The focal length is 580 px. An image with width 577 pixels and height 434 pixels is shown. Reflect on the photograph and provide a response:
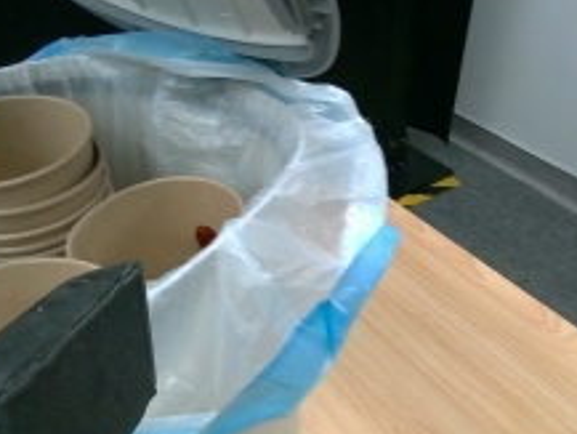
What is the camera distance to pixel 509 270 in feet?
4.527

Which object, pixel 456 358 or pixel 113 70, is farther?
pixel 456 358

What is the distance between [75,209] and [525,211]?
1498 millimetres

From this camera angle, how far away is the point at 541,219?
1.527 metres

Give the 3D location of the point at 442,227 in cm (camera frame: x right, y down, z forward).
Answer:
(41.9, 2.9, 152.9)

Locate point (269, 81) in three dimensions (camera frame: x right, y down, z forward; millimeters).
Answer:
(-8, -63, 275)

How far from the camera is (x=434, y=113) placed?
1.564 m

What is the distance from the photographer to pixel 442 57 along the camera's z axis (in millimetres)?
1457

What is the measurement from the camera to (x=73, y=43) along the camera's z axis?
0.329 meters

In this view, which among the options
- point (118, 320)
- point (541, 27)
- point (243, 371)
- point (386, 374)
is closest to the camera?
point (118, 320)

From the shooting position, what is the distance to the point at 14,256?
0.266 metres

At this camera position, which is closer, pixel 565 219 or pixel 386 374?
pixel 386 374

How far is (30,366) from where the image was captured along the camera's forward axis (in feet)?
0.215

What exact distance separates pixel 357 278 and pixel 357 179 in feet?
0.152

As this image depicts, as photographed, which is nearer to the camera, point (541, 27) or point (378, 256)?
point (378, 256)

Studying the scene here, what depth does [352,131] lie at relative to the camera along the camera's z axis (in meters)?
0.259

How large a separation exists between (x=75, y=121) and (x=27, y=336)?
0.777 ft

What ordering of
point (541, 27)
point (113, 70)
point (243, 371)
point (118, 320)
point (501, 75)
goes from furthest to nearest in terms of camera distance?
1. point (501, 75)
2. point (541, 27)
3. point (113, 70)
4. point (243, 371)
5. point (118, 320)

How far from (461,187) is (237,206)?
1.510 m

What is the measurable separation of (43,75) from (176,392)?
206 mm

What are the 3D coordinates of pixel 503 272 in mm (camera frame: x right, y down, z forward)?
(535, 138, 1376)

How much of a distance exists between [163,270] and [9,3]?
0.666 metres

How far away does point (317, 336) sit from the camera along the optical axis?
0.640 ft
